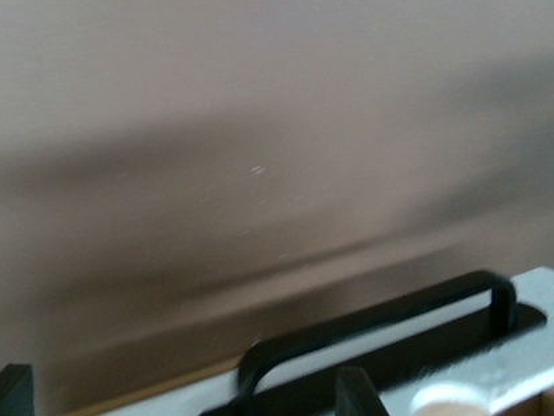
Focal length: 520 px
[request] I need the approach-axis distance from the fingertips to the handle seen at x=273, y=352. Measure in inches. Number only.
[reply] 4.7
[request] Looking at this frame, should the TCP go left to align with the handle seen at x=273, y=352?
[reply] nope
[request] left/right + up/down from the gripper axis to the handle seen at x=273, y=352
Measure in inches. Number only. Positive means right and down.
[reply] (1.6, 1.7)
